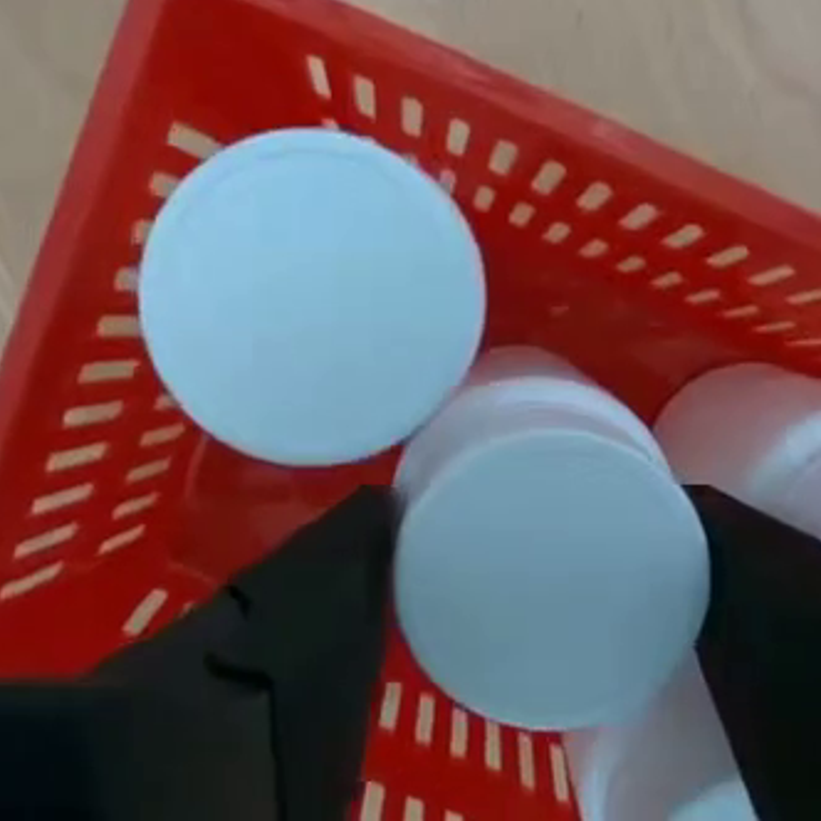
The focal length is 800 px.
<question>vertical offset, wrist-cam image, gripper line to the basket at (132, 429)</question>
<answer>up: 4 mm</answer>
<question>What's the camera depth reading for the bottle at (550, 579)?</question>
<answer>83 mm</answer>
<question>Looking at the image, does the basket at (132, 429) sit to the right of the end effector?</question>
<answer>no</answer>
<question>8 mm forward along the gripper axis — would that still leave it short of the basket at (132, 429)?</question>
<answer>yes</answer>
